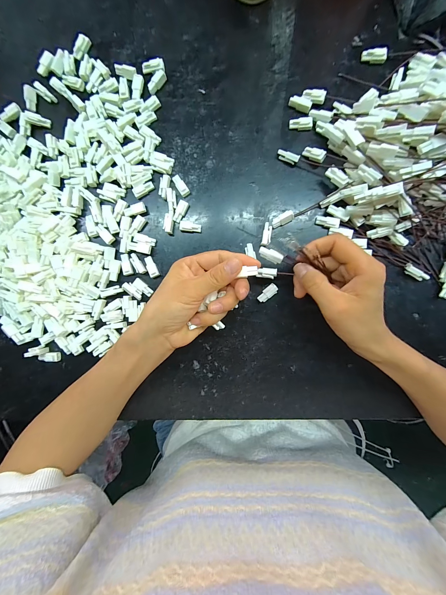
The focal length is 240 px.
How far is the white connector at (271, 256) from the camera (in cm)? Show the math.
Opposite edges: (259, 249), (282, 260)
Physical size ≈ 2.7 cm
Size in pixels = √((282 − 259)² + (260 − 249)²) = 25 px
Distance = focal length × physical size ÷ size in pixels = 240 × 2.7 ÷ 25 = 25.9 cm
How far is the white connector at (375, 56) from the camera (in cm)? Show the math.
Opposite edges: (360, 57), (387, 55)
Physical size ≈ 3.0 cm
Size in pixels = √((387 − 360)² + (57 − 55)²) = 27 px
Distance = focal length × physical size ÷ size in pixels = 240 × 3.0 ÷ 27 = 26.7 cm
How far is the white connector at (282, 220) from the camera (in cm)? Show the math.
Opposite edges: (271, 225), (293, 213)
Physical size ≈ 2.9 cm
Size in pixels = √((293 − 271)² + (225 − 213)²) = 25 px
Distance = focal length × physical size ÷ size in pixels = 240 × 2.9 ÷ 25 = 27.8 cm
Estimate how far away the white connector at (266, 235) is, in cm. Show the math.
Opposite edges: (268, 222), (264, 246)
Physical size ≈ 2.8 cm
Size in pixels = √((268 − 264)² + (246 − 222)²) = 24 px
Distance = focal length × physical size ÷ size in pixels = 240 × 2.8 ÷ 24 = 28.0 cm
